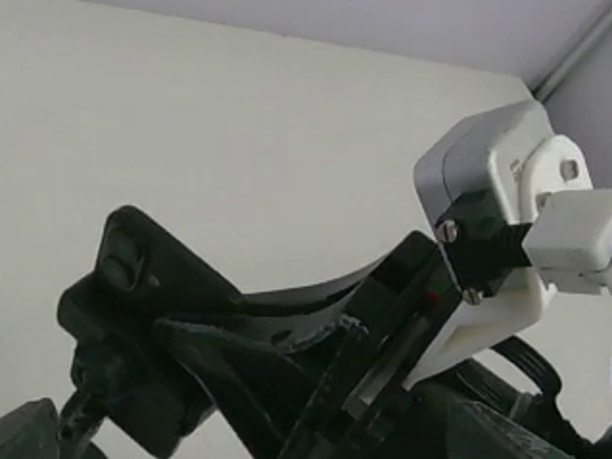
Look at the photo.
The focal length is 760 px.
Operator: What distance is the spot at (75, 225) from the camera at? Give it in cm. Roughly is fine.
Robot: 61 cm
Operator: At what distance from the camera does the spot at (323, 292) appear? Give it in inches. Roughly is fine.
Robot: 11 in
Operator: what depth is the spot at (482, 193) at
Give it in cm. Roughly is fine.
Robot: 19 cm
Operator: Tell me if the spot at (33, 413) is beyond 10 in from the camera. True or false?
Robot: false
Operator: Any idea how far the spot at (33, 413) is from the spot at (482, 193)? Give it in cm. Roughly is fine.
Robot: 12 cm
